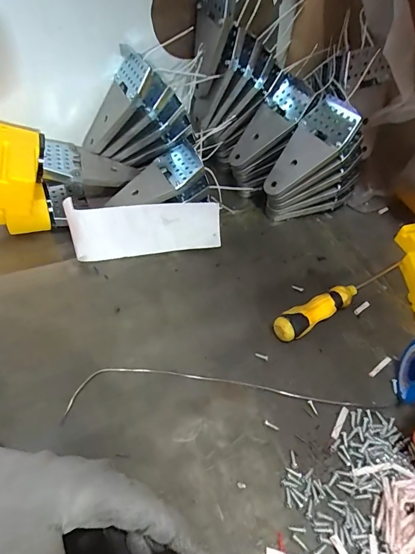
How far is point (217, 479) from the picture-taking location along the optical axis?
288 mm

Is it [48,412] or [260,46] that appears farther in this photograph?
[260,46]

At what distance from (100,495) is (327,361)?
0.819 feet

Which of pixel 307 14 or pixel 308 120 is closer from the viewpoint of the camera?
pixel 308 120

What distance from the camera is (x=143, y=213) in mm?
433

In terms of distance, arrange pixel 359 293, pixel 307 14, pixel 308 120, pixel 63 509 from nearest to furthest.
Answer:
1. pixel 63 509
2. pixel 359 293
3. pixel 308 120
4. pixel 307 14

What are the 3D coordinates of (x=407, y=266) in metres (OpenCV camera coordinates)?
(0.255, -0.013, 0.454)

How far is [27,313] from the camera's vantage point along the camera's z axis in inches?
14.76

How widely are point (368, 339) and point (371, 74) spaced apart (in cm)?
33.9

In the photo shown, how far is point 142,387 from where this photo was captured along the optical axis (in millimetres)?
333

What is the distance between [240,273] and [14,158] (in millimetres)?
283

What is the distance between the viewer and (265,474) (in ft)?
0.964

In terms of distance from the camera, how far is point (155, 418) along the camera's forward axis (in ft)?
1.036

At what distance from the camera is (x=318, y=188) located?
0.485 m

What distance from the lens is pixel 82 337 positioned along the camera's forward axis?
36.1 cm

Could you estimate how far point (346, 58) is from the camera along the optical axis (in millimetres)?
448

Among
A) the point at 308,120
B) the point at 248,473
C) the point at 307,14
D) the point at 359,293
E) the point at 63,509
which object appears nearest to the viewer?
the point at 63,509

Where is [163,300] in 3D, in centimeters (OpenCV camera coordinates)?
(-5.0, 2.6, 40.4)

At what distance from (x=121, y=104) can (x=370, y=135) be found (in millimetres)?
336

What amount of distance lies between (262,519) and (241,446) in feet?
0.177

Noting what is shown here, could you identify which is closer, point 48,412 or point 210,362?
point 48,412

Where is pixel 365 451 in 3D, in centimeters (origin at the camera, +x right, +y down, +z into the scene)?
(13.6, 15.1, 30.8)

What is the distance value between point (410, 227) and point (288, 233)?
169 millimetres
